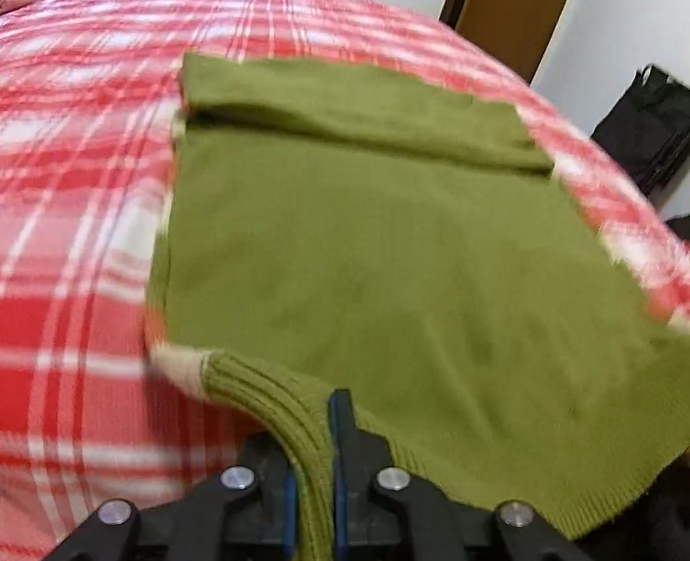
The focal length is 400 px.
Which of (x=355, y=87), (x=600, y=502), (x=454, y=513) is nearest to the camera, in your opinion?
(x=454, y=513)

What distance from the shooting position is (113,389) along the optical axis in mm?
145

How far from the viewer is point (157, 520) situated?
0.210ft

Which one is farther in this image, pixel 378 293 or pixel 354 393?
pixel 378 293

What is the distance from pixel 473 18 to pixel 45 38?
2.413 metres

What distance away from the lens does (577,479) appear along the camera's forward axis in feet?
0.554

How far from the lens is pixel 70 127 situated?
277mm

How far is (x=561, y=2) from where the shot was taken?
1.996 meters

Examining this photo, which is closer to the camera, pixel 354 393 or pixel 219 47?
pixel 354 393

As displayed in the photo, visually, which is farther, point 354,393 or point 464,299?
point 464,299

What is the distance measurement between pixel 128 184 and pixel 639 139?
2.265 m

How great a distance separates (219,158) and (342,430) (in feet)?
0.741

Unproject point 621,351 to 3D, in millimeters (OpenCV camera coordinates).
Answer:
(224, 53, 262)

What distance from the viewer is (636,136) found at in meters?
1.596

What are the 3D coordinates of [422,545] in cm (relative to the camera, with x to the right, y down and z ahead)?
(1.5, 4.6, 5.8)

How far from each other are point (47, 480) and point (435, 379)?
0.643 feet

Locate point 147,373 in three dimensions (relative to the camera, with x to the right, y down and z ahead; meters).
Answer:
(-0.086, 0.040, 0.156)

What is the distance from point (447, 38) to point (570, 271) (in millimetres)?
865

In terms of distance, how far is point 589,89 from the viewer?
208.6 cm

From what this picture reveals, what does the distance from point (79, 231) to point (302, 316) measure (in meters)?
0.138

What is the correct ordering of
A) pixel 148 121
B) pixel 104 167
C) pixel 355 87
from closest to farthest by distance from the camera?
1. pixel 104 167
2. pixel 148 121
3. pixel 355 87

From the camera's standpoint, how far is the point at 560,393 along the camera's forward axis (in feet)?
0.743

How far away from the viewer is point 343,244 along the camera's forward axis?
24.1 cm
